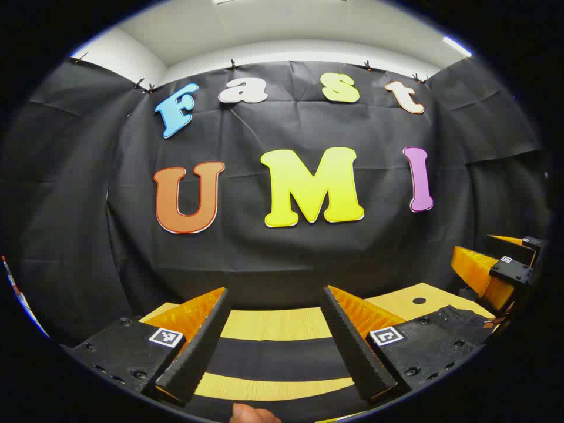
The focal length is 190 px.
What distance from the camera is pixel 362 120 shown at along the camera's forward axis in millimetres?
586

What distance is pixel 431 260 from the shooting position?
545 millimetres

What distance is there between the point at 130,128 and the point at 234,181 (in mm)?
590

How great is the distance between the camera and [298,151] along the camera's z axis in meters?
0.559

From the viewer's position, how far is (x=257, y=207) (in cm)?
53.9

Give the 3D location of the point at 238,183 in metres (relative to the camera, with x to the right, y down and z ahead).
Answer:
(-0.128, -0.097, 0.543)

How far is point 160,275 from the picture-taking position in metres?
0.520

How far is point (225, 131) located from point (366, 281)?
29.76 inches

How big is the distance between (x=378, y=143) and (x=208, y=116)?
2.061 feet

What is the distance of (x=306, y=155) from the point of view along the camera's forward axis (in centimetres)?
56.1

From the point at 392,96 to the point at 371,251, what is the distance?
79.2 centimetres

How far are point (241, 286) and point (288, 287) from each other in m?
0.148

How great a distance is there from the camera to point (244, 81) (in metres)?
0.583

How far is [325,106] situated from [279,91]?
18.7cm

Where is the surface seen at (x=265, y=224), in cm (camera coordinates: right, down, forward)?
(-4.6, 4.3, 53.7)

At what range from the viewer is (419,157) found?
0.581 metres

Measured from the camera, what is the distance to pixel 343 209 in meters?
0.553

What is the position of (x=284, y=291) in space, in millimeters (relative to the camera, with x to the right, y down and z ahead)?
(9, 286, 541)
